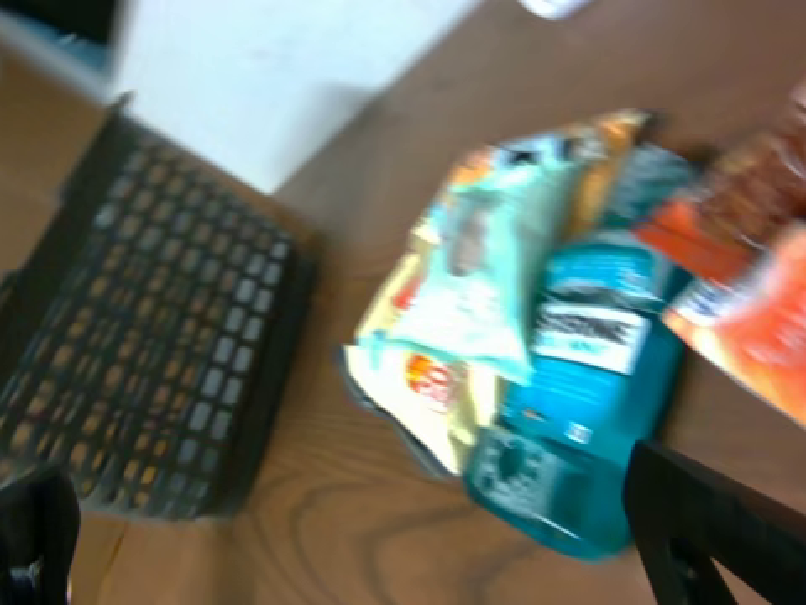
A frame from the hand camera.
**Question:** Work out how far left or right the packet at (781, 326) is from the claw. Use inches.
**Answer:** Right: 5 in

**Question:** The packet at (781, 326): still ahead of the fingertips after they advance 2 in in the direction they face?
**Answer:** Yes

